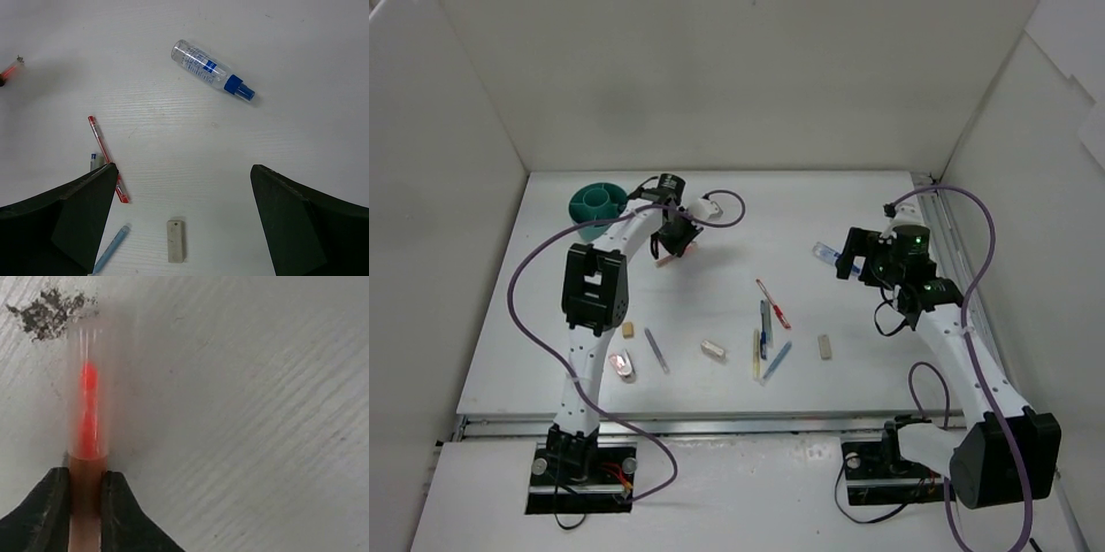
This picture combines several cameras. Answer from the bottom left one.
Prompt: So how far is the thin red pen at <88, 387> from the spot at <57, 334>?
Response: The distance separating the thin red pen at <88, 387> and the spot at <57, 334> is roughly 0.7 inches.

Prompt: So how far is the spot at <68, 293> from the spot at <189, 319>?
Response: The distance separating the spot at <68, 293> and the spot at <189, 319> is roughly 1.3 inches.

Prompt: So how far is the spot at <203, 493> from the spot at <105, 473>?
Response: The distance separating the spot at <203, 493> and the spot at <105, 473> is roughly 1.3 inches.

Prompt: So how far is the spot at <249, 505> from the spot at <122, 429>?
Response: The distance separating the spot at <249, 505> and the spot at <122, 429> is roughly 1.9 inches.

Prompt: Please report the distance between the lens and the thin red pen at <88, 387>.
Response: The range from the camera to the thin red pen at <88, 387> is 5.3 inches.

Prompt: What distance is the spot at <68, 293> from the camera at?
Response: The range from the camera to the spot at <68, 293> is 4.8 inches.

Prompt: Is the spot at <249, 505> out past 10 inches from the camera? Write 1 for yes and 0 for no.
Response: 0

